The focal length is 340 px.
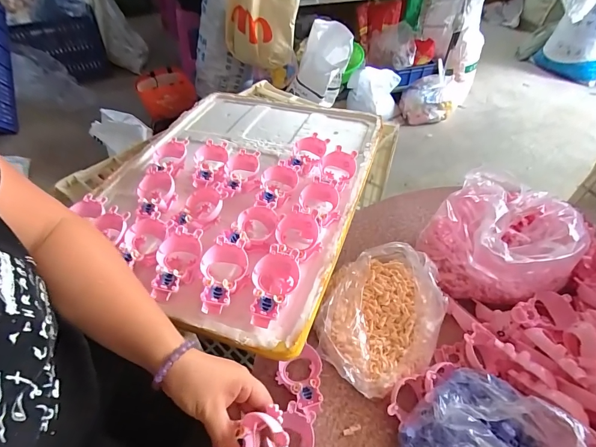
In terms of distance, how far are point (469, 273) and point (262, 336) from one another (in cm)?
35.7

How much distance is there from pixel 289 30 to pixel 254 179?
1.320 metres

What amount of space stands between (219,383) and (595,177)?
5.831 ft

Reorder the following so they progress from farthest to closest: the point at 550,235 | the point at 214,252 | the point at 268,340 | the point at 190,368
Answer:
1. the point at 550,235
2. the point at 214,252
3. the point at 268,340
4. the point at 190,368

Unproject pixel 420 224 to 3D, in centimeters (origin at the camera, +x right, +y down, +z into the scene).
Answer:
(26.5, 0.2, 73.3)

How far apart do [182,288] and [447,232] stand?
431 millimetres

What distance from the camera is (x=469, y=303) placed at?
582 millimetres

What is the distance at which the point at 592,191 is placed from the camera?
145.9 centimetres

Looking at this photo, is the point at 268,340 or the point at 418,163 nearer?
the point at 268,340

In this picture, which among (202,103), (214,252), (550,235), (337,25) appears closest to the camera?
(214,252)

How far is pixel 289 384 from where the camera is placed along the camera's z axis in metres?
0.479

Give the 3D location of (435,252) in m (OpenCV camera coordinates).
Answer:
(0.243, 0.051, 0.595)

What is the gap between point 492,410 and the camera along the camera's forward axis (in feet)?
1.306

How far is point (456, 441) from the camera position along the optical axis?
15.94 inches

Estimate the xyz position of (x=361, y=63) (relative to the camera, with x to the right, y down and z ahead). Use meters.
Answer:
(0.381, -0.961, 2.030)

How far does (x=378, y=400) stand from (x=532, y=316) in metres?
0.265

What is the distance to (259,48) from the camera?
5.504ft

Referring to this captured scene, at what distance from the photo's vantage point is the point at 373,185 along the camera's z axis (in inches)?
35.60

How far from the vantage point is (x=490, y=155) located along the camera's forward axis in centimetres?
173.5

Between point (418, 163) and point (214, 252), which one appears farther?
point (418, 163)

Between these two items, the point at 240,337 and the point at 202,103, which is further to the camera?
the point at 202,103

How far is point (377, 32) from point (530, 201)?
1.986 m

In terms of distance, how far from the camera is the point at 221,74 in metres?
2.011
